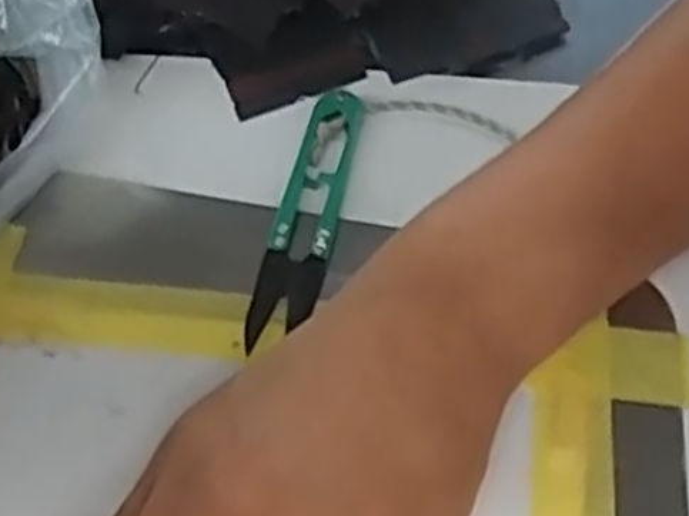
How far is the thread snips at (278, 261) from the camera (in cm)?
35.6
